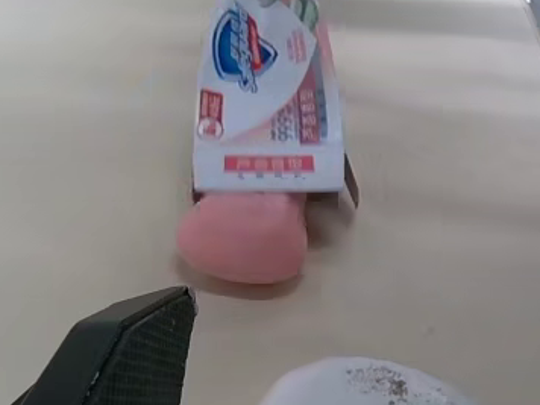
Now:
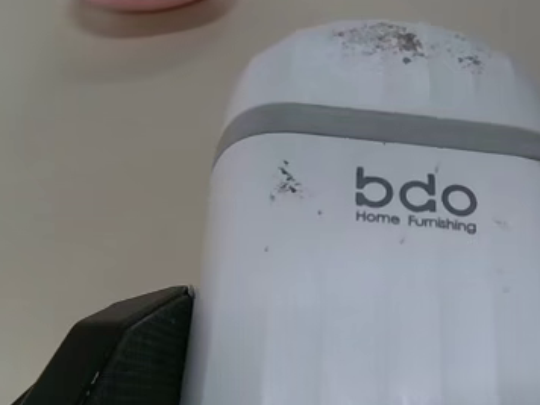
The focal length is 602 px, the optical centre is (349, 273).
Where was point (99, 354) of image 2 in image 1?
on the gripper
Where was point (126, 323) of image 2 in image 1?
on the gripper
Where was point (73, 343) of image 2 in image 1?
on the gripper
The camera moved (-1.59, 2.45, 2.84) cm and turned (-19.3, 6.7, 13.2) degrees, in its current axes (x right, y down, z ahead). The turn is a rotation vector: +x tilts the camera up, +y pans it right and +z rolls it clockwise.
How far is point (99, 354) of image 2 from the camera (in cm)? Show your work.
Match in image 1: it moves with the camera, so can't triangulate
Depth by eye ≈ 7.3 cm
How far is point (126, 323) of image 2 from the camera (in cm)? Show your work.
Match in image 1: it moves with the camera, so can't triangulate
Depth by eye ≈ 8.0 cm
